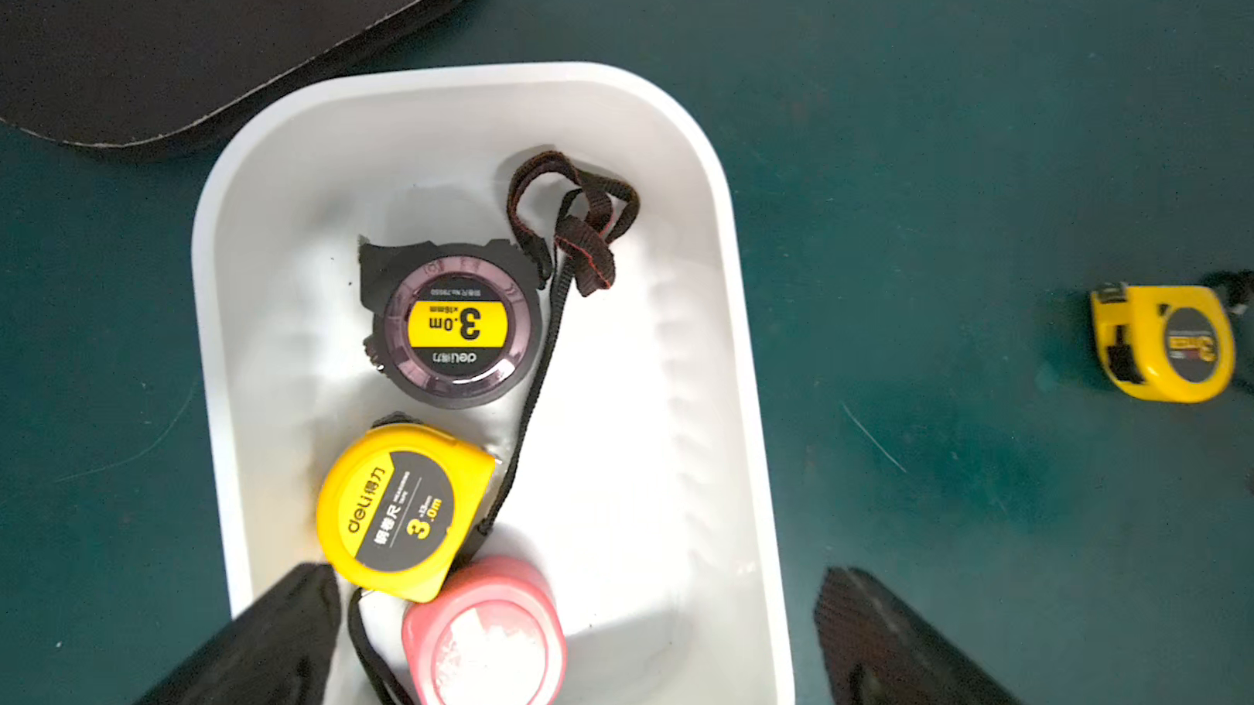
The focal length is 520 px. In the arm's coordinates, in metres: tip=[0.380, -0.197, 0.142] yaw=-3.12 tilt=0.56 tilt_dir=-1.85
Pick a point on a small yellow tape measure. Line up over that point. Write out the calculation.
Small yellow tape measure: pixel (404, 484)
Where the gripper would land: (527, 453)
Gap right in the image ≈ -0.046 m
Gap up in the image ≈ -0.003 m
Image right, in the arm's axes = (cos(yaw), sin(yaw)) = (cos(-3.12), sin(-3.12)) = (-1.000, -0.022)
Image up, in the arm's axes = (-sin(yaw), cos(yaw)) = (0.022, -1.000)
Move = gap right * image right + gap up * image up = -0.046 * (-1.000, -0.022) + (-0.003) * (0.022, -1.000) = (0.046, 0.004) m
Target = tip + move = (0.380, -0.197) + (0.046, 0.004) = (0.426, -0.193) m
Length of the move = sqrt(0.046^2 + 0.004^2) = 0.046 m
Lined up before moving (within 0.02 m)? 0.046 >= 0.02, so no
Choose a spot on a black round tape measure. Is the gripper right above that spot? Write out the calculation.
Black round tape measure: pixel (451, 297)
Where the gripper would land: (527, 453)
Gap right in the image ≈ -0.030 m
Gap up in the image ≈ 0.059 m
Image right, in the arm's axes = (cos(yaw), sin(yaw)) = (cos(-3.12), sin(-3.12)) = (-1.000, -0.022)
Image up, in the arm's axes = (-sin(yaw), cos(yaw)) = (0.022, -1.000)
Move = gap right * image right + gap up * image up = -0.030 * (-1.000, -0.022) + 0.059 * (0.022, -1.000) = (0.031, -0.058) m
Target = tip + move = (0.380, -0.197) + (0.031, -0.058) = (0.411, -0.255) m
Length of the move = sqrt(0.031^2 + (-0.058)^2) = 0.066 m
Lined up (within 0.02 m)? 0.066 >= 0.02, so no
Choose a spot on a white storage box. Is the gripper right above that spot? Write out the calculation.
White storage box: pixel (384, 155)
Where the gripper would land: (527, 453)
Gap right in the image ≈ -0.056 m
Gap up in the image ≈ 0.110 m
Image right, in the arm's axes = (cos(yaw), sin(yaw)) = (cos(-3.12), sin(-3.12)) = (-1.000, -0.022)
Image up, in the arm's axes = (-sin(yaw), cos(yaw)) = (0.022, -1.000)
Move = gap right * image right + gap up * image up = -0.056 * (-1.000, -0.022) + 0.110 * (0.022, -1.000) = (0.058, -0.109) m
Target = tip + move = (0.380, -0.197) + (0.058, -0.109) = (0.438, -0.306) m
Length of the move = sqrt(0.058^2 + (-0.109)^2) = 0.123 m
Lined up (within 0.02 m)? 0.123 >= 0.02, so no
